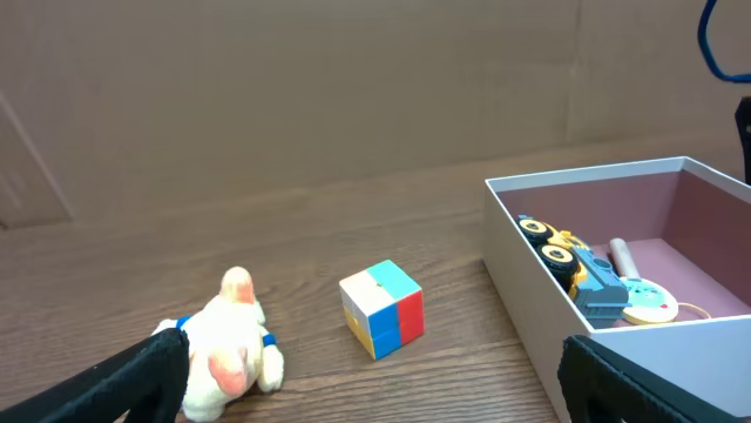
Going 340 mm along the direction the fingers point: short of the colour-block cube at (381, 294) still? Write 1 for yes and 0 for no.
0

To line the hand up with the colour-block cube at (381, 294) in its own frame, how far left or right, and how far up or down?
right: 5 mm / down: 112 mm

